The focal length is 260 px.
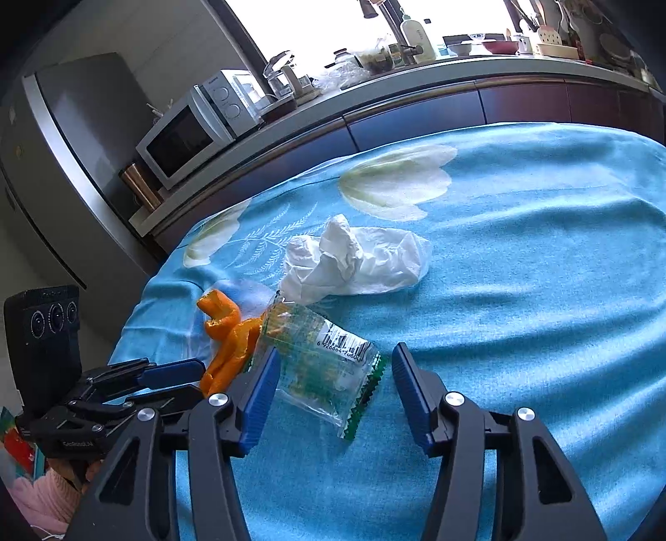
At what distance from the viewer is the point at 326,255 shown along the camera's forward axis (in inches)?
6.02

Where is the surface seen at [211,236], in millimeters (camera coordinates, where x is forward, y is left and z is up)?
(379, 201, 85)

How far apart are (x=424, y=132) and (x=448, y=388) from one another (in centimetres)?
58.0

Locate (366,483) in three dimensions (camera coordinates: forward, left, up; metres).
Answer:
(0.089, -0.014, -0.087)

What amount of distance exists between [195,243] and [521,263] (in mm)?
459

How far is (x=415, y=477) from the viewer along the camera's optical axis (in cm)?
8.3

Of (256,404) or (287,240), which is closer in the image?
(256,404)

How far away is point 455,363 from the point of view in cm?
10.9

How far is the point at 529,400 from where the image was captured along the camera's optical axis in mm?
78

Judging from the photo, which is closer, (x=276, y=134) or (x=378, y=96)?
(x=378, y=96)

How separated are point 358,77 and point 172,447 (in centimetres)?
105.8

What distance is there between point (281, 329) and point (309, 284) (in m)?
0.035

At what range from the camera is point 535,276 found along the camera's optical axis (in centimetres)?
11.3

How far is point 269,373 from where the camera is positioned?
101 mm

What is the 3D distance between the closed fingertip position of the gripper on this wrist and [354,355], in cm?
1.3

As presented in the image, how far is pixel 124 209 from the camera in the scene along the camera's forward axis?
633mm

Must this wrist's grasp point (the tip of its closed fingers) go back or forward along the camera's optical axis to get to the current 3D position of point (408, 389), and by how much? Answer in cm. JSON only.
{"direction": "back", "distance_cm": 3.9}

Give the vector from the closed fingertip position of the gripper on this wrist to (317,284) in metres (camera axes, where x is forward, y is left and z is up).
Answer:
(0.030, 0.011, 0.039)

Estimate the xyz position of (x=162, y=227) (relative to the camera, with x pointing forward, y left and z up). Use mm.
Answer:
(678, 560, 198)

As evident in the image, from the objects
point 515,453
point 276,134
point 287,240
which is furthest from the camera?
point 276,134

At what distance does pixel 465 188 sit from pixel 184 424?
241mm

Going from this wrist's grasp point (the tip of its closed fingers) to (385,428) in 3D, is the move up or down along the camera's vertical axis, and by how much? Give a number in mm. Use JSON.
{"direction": "down", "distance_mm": 28}

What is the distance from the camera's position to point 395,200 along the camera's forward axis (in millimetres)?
217

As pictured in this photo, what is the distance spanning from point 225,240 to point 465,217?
305 mm

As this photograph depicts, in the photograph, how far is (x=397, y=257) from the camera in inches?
5.83

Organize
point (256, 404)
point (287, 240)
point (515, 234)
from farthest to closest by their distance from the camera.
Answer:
point (287, 240), point (515, 234), point (256, 404)
